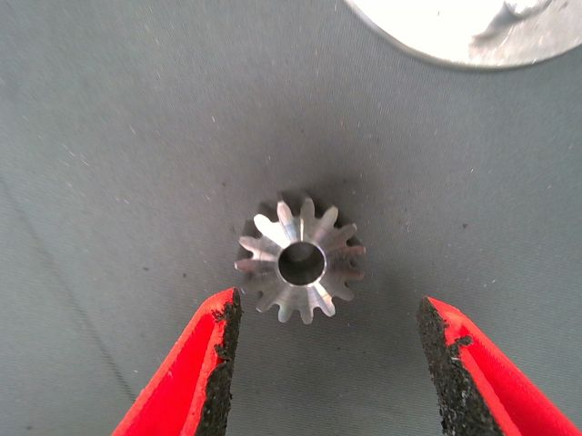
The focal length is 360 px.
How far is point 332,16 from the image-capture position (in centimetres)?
11.9

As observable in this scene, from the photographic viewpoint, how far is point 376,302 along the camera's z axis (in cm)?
14.2

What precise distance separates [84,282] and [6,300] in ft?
0.095

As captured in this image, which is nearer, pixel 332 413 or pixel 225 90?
pixel 225 90

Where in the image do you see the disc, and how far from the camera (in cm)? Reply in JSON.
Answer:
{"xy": [473, 37], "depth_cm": 11.6}

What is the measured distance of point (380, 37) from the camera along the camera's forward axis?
0.121m

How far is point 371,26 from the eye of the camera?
11.9cm

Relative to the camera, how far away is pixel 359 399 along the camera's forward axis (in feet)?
0.492

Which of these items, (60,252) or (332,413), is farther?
(332,413)

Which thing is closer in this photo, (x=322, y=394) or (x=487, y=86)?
(x=487, y=86)

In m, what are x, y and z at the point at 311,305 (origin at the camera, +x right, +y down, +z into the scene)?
(0.005, 0.030, 0.125)

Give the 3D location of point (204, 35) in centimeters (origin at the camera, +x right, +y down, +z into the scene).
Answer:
(-3.1, -6.2, 11.7)

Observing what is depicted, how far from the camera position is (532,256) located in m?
0.143

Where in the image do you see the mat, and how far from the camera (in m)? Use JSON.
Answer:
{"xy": [110, 136], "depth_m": 0.121}

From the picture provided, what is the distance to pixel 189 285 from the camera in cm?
13.4

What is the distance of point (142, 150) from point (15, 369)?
0.324ft

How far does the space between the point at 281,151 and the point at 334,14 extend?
49 mm

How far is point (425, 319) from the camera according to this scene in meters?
0.091

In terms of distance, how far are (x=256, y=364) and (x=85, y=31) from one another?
0.135 metres
